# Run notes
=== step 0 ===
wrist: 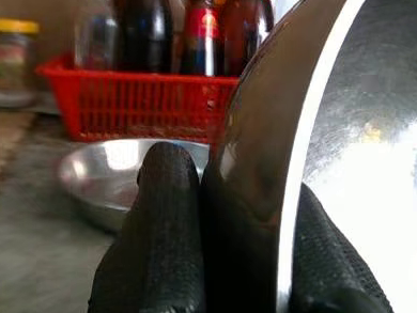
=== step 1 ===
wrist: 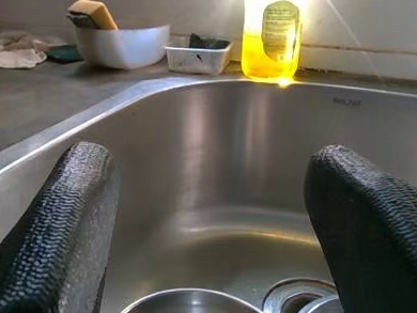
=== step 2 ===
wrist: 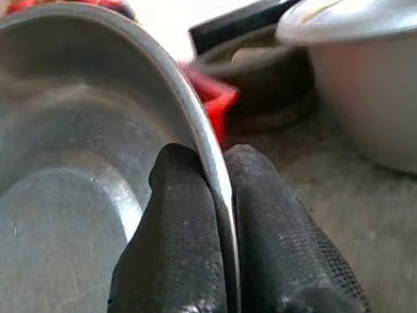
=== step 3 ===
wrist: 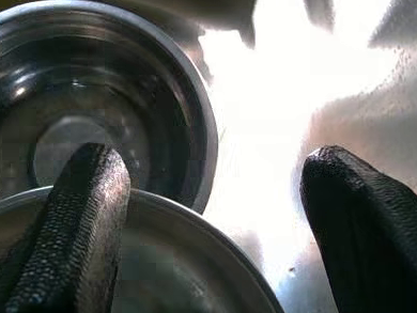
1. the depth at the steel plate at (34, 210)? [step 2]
15.1 centimetres
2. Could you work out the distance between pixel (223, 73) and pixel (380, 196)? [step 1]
48.7 centimetres
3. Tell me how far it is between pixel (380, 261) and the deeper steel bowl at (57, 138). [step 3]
26.6 centimetres
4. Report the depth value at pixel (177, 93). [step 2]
8.7 centimetres
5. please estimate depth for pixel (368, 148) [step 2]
31.3 centimetres
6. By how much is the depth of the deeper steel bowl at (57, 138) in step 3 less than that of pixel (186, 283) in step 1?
18.3 centimetres
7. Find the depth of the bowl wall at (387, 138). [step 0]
15.3 centimetres
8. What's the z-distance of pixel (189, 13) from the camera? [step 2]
53.0 centimetres
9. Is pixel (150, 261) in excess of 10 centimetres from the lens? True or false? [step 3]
True
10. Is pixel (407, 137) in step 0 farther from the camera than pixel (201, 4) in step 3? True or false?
False
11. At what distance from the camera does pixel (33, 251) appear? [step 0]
25.5 centimetres
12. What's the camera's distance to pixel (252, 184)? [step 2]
7.7 centimetres
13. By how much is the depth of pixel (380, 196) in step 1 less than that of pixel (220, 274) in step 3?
11.2 centimetres
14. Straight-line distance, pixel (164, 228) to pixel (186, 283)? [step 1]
6.9 centimetres
